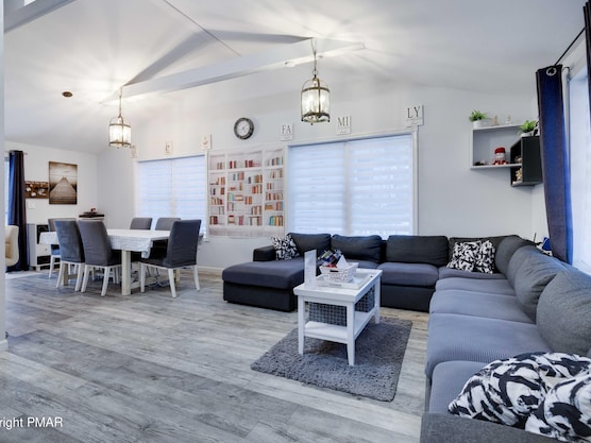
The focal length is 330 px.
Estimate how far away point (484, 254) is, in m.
3.504
